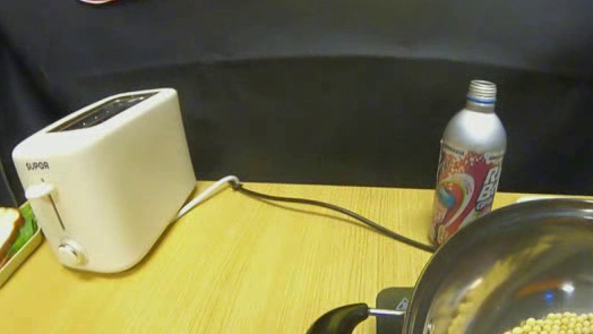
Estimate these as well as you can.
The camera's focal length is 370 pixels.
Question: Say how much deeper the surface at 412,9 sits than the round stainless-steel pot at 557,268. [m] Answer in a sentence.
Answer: The surface at 412,9 is 0.313 meters farther back.

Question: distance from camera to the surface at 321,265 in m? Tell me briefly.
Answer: About 0.336 meters from the camera.

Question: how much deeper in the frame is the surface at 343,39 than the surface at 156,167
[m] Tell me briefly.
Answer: 0.126 meters more distance.

